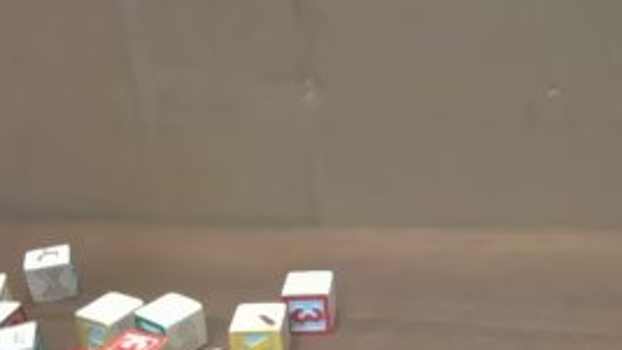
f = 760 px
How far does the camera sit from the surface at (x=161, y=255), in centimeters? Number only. 62.8
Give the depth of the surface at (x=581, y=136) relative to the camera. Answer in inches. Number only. 22.4
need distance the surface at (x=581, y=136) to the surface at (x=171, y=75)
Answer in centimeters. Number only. 33.2
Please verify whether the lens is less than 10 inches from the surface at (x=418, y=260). No
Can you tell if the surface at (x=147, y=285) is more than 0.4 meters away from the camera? Yes
